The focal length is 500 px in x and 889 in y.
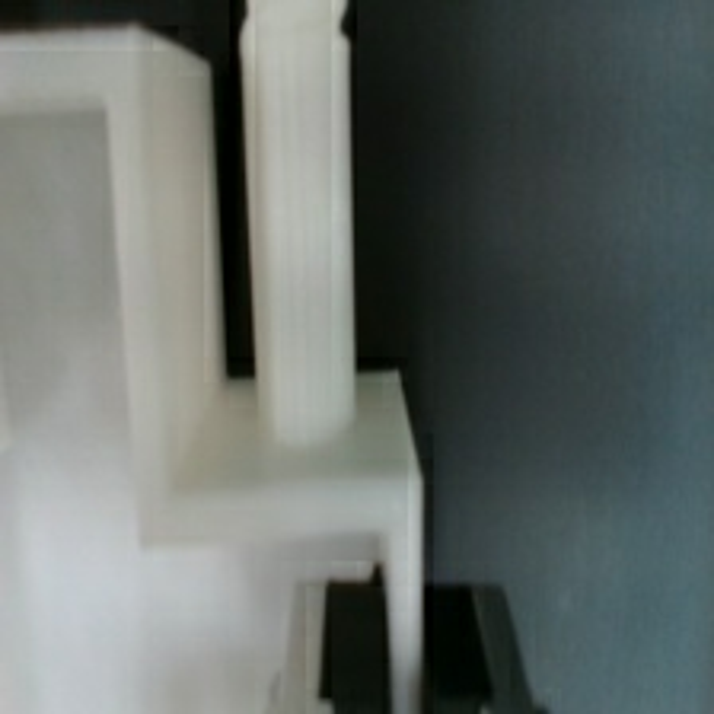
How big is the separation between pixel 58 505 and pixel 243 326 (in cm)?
4.5

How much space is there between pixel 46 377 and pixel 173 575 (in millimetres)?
35

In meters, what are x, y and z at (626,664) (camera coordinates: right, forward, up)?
(0.052, 0.099, -0.035)

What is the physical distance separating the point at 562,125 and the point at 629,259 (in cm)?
1.8

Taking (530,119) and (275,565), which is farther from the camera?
(275,565)

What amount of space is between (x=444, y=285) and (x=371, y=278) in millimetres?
13

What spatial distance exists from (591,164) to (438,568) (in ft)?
0.160

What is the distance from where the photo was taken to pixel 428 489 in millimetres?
93

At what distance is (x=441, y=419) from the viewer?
9.1 centimetres

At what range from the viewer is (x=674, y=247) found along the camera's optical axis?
0.088 meters

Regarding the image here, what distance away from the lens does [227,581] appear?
0.356ft

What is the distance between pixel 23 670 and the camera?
11.1 centimetres

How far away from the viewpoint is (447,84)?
3.28 inches

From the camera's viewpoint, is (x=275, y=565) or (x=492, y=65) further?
(x=275, y=565)

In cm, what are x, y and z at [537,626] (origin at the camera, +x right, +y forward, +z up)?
(3.4, 9.7, -3.0)

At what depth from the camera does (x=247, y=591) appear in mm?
109

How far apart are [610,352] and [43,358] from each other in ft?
0.362

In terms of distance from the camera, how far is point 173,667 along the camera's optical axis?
0.364 ft

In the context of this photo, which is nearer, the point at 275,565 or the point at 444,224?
the point at 444,224

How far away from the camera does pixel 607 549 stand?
9.6 cm

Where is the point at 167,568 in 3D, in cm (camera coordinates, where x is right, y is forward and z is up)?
(-4.2, 10.8, -2.6)
